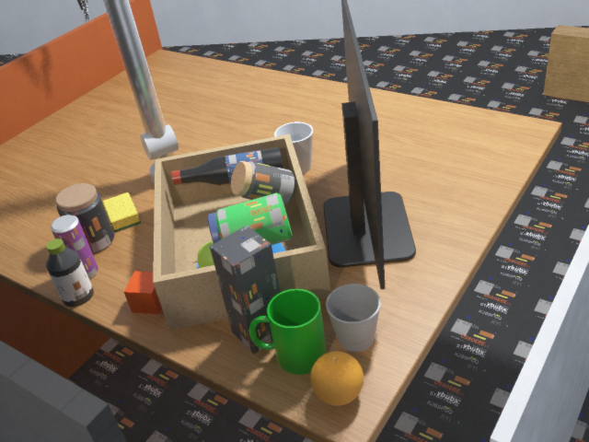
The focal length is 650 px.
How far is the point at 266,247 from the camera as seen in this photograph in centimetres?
100.3

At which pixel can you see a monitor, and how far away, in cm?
[363, 157], 112.7 cm

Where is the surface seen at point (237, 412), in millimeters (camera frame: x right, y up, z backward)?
(-181, -610, -2062)

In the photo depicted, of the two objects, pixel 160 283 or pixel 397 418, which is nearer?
pixel 160 283

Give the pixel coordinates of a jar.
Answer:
(86,214)

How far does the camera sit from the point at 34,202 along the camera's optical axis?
5.094 ft

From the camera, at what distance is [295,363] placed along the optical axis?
1039mm

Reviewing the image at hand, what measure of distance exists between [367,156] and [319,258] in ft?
0.673

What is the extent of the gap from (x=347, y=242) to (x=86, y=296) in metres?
0.519

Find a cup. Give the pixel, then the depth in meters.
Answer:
[353, 309], 1.110 meters

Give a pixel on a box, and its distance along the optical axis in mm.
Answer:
[246,282], 1009 mm

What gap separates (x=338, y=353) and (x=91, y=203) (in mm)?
623

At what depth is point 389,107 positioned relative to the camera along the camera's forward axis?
67.27 inches

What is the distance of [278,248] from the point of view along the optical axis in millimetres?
1279

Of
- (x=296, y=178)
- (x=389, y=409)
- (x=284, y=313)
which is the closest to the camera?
(x=389, y=409)

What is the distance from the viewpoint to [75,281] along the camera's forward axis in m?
1.216

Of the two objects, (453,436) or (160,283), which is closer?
(160,283)

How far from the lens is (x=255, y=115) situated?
1760mm

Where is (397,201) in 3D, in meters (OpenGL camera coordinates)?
(0.218, 0.042, -1.372)

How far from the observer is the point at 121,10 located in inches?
51.68

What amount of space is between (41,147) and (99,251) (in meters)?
0.544
